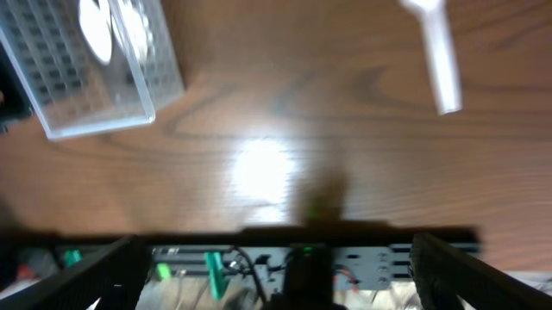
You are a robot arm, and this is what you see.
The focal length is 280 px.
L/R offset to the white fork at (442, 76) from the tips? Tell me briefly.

About 16.6 centimeters right, I think.

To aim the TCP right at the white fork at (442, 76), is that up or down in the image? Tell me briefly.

Should be up.

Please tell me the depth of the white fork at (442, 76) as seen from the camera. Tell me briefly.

27.5 centimeters, roughly.

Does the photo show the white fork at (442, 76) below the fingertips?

No.

